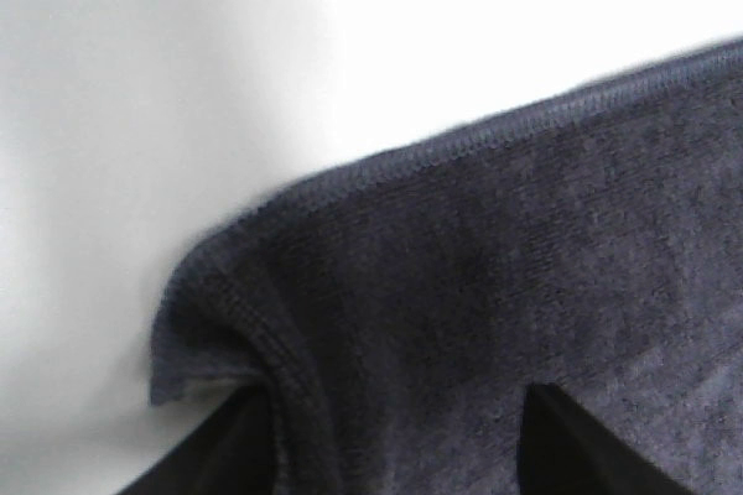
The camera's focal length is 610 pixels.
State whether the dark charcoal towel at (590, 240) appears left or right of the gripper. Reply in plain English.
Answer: Measured against the claw, the dark charcoal towel at (590, 240) lies right.
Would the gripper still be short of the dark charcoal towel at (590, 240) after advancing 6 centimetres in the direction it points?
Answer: no
